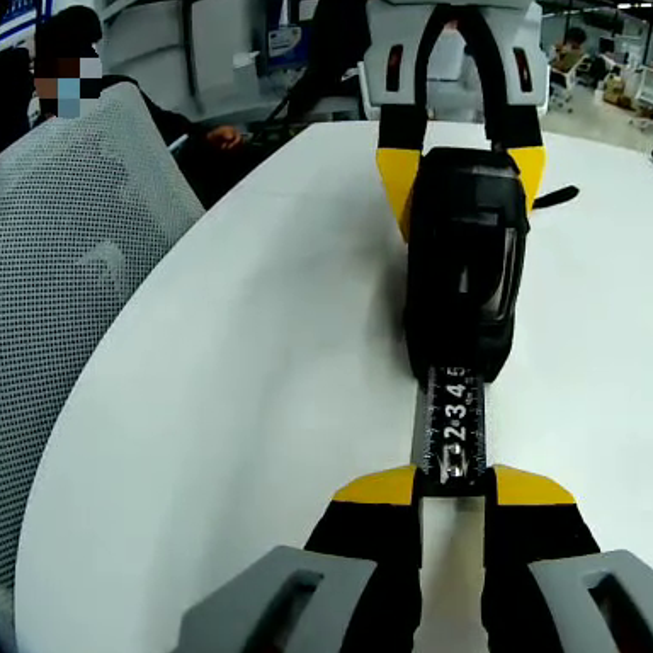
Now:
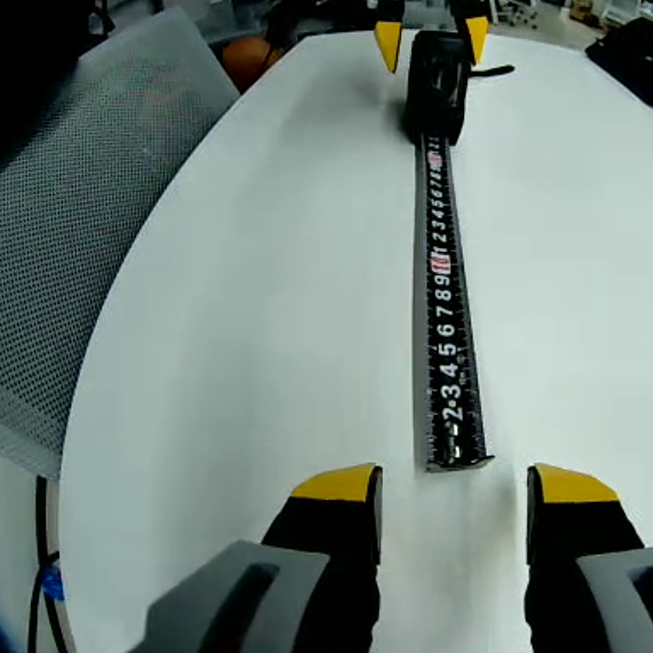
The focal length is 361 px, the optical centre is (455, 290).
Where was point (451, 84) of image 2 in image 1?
[493, 288]
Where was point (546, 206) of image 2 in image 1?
[638, 521]
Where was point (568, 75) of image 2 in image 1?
[642, 198]
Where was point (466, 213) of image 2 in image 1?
hidden
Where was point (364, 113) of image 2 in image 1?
[348, 287]
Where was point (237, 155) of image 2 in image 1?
[159, 346]
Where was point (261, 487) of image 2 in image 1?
out of view
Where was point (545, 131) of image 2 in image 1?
[633, 328]
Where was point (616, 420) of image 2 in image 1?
out of view
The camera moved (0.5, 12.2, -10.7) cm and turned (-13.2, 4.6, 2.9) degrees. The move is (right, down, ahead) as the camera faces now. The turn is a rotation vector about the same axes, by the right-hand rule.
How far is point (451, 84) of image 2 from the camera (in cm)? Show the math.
Same point in image 1: (493, 288)
Lens distortion: too large to triangulate
Estimated depth ~ 23.7 cm
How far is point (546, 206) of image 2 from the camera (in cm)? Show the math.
Same point in image 1: (638, 521)
Lens distortion: too large to triangulate
Estimated depth ~ 24.4 cm
